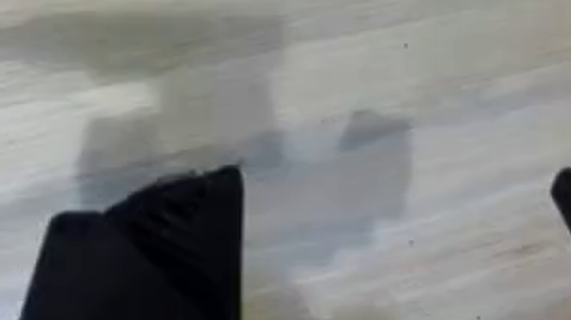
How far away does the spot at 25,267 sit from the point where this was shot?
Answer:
0.385 m.
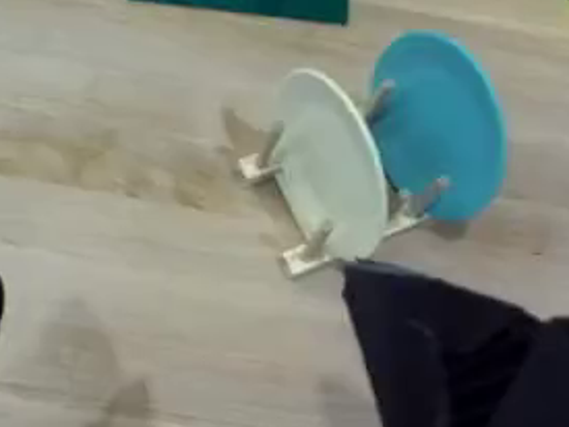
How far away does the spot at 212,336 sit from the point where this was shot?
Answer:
0.466 m.
